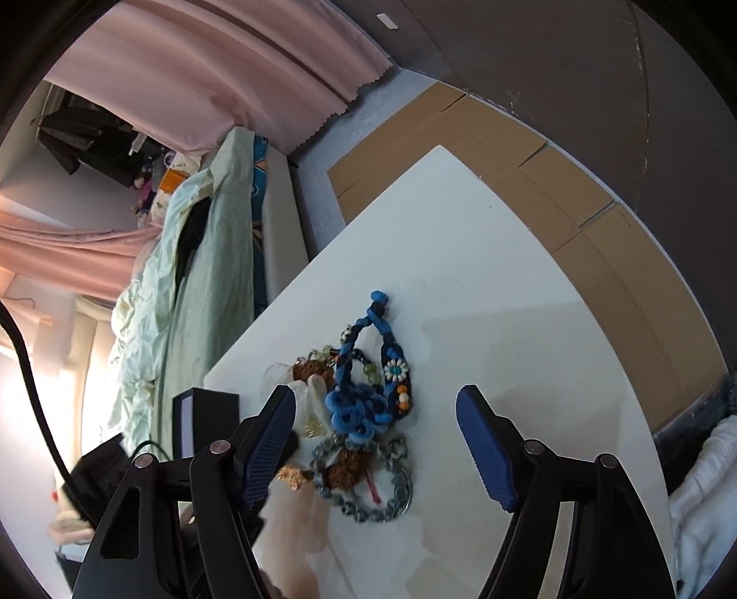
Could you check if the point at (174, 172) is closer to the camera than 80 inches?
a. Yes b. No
a
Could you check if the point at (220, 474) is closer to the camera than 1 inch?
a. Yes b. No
b
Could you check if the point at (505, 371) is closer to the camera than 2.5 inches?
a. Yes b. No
b
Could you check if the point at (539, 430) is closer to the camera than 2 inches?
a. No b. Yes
a
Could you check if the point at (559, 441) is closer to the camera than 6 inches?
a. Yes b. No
a
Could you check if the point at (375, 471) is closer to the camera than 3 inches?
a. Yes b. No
b
